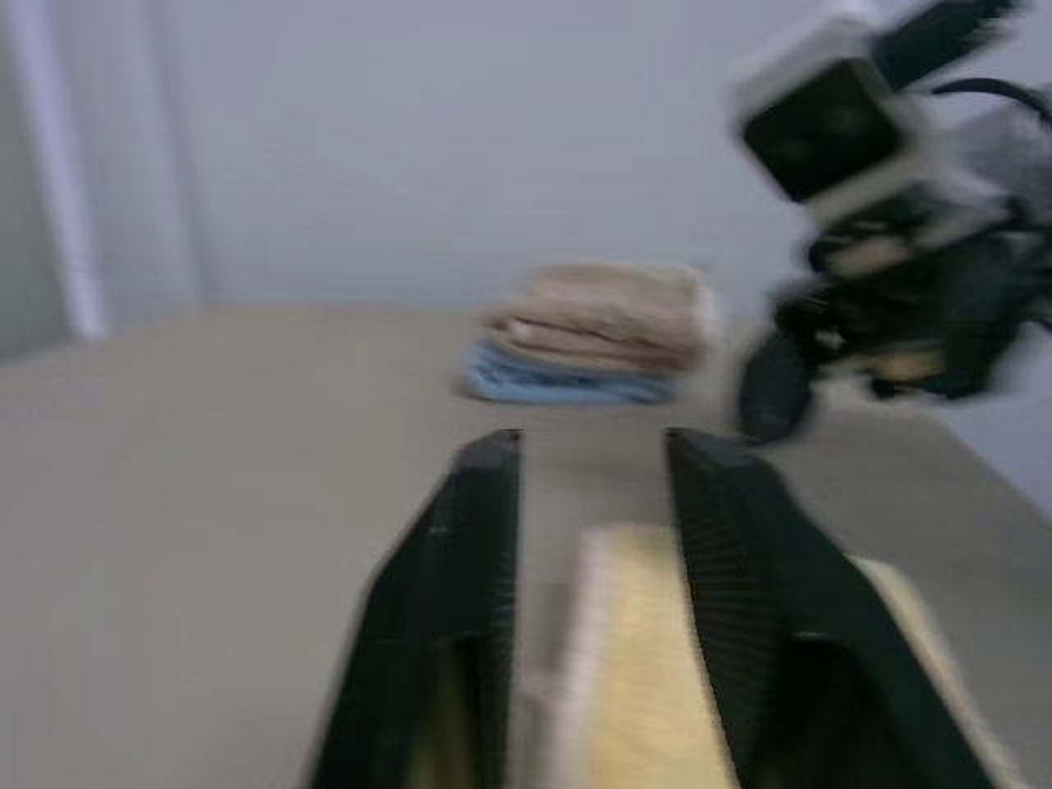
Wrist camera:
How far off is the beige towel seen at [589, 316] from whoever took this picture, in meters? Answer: 0.414 meters
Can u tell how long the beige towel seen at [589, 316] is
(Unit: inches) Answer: 5.3 inches
